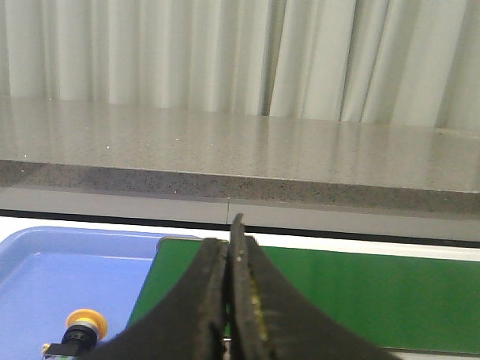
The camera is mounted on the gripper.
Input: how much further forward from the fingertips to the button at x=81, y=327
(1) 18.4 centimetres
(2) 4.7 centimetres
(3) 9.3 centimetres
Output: 1
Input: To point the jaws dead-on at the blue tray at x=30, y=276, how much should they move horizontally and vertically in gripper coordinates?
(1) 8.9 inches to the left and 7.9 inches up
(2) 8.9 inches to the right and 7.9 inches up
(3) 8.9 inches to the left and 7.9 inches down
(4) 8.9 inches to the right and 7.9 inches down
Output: 3
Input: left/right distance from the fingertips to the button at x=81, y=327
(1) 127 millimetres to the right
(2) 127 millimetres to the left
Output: 2
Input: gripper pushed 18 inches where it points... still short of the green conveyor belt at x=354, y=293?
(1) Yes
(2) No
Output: 2
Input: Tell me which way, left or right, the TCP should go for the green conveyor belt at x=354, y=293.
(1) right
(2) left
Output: 1
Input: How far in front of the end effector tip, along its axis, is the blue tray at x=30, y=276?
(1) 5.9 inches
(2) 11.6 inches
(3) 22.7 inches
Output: 2
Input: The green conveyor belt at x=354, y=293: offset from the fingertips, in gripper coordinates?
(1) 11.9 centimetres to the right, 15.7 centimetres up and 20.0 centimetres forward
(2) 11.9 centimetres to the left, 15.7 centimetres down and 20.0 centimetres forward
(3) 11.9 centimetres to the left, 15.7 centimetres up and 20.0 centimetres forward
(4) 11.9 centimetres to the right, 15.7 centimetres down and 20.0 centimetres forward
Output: 4
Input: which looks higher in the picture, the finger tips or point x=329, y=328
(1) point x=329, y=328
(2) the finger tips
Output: 2
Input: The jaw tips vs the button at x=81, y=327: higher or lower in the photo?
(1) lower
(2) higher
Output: 2
